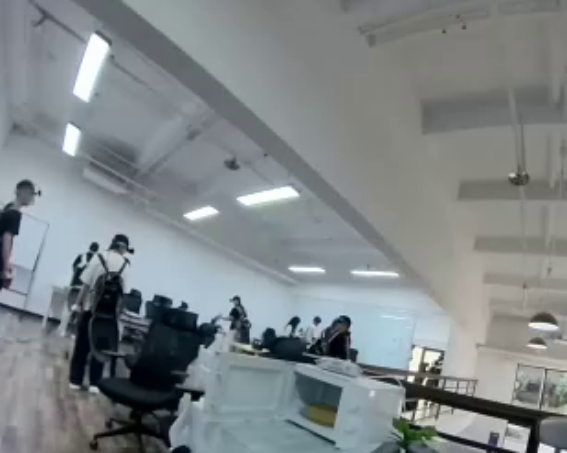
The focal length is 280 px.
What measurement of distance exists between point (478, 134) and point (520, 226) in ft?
7.030

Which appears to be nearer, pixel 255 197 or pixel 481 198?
pixel 481 198

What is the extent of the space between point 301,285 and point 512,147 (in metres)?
5.702

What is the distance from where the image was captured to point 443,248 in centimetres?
354.4

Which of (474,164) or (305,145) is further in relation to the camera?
(474,164)

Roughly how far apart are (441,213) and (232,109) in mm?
3052

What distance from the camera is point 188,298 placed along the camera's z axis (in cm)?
623.9

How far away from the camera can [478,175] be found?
329.6cm

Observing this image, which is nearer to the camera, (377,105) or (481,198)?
(377,105)

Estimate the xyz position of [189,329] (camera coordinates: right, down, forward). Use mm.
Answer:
(-866, 851, 2480)

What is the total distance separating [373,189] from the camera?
7.761 feet

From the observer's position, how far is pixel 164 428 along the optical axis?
1.338m

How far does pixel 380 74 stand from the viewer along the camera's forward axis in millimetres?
2403

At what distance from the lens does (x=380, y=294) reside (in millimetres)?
5734

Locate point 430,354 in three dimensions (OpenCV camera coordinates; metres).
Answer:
(2.693, 2.422, 4.386)

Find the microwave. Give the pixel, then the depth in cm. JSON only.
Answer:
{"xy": [298, 395], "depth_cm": 113.3}

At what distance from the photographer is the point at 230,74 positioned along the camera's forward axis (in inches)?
60.86

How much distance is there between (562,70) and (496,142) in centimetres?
121.6
